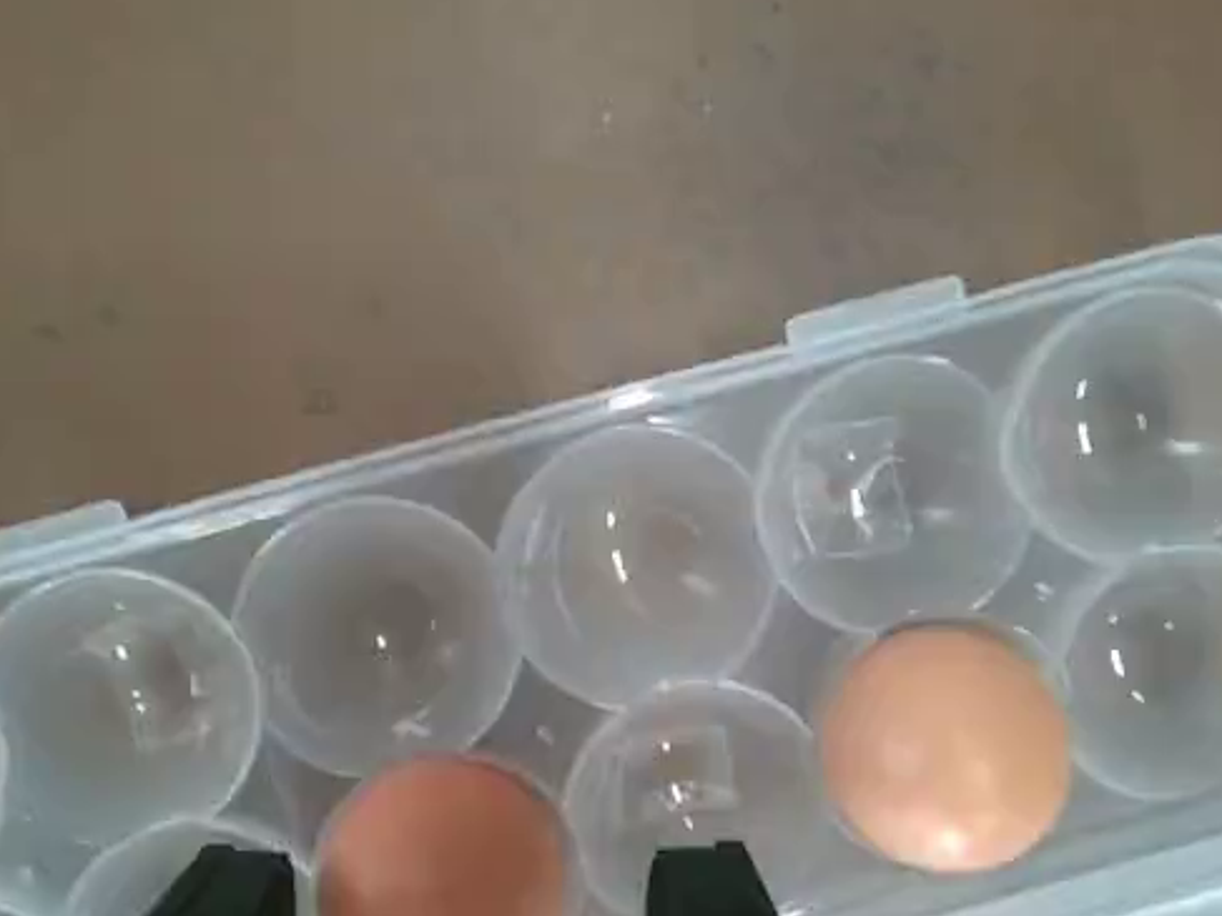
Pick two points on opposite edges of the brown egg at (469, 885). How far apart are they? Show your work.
Real span ~ 4.2 cm
Edge pixels: (317, 885), (565, 885)
Span in pixels = 565 - 317 = 248 px
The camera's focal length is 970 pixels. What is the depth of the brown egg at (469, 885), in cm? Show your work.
Distance from the camera = focal length * real span / span in pixels = 970 * 4.2 / 248 = 16.4 cm
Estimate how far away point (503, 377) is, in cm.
19.3
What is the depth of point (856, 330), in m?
0.160
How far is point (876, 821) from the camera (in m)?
0.165
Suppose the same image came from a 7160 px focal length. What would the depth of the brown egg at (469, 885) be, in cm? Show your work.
Distance from the camera = focal length * real span / span in pixels = 7160 * 4.2 / 248 = 121.3 cm
